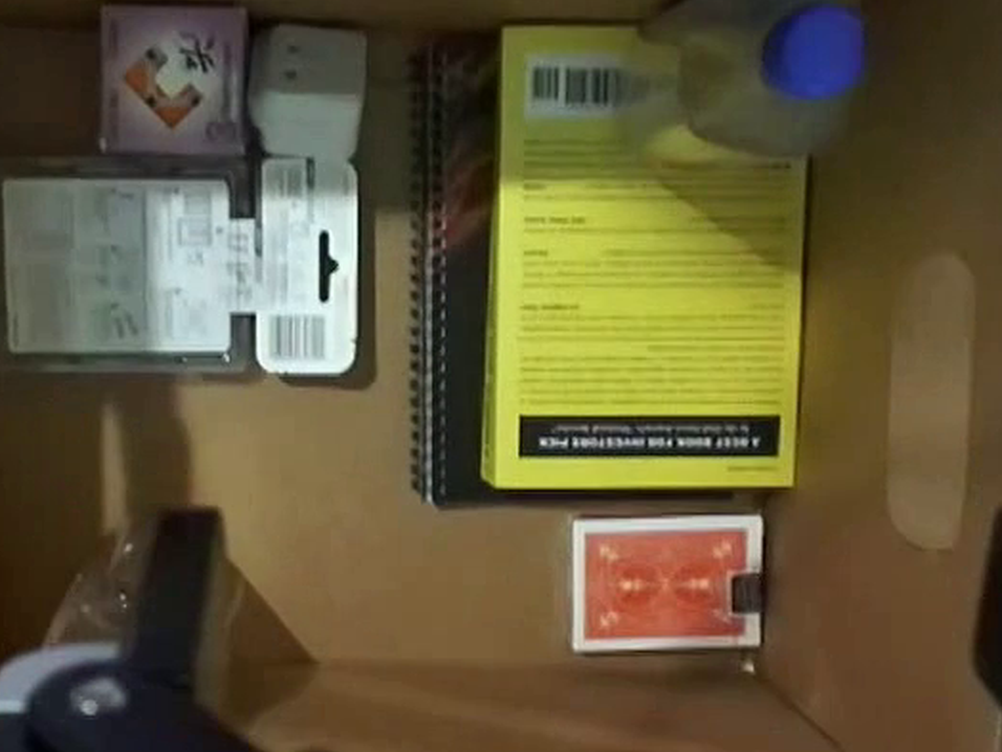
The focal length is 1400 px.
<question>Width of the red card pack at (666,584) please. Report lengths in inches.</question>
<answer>2.6 in</answer>
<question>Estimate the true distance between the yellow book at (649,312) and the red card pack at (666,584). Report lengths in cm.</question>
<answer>13.5 cm</answer>
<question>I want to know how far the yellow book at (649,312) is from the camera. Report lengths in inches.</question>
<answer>25.0 in</answer>
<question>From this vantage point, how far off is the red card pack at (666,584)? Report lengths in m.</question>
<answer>0.675 m</answer>
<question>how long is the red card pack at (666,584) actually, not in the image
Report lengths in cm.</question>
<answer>9.2 cm</answer>
